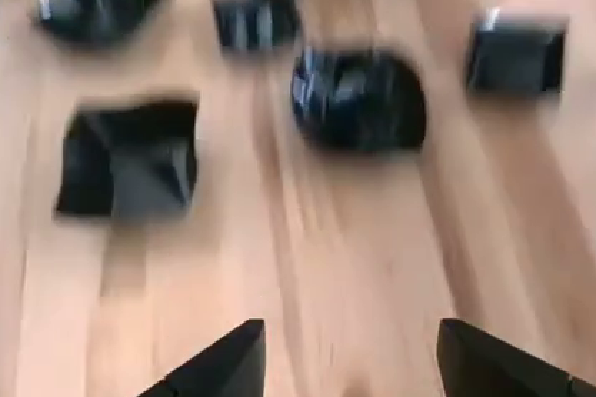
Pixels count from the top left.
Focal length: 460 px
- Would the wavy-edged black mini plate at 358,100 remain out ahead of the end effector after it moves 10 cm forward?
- Yes
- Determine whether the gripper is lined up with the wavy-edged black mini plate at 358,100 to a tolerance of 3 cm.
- No
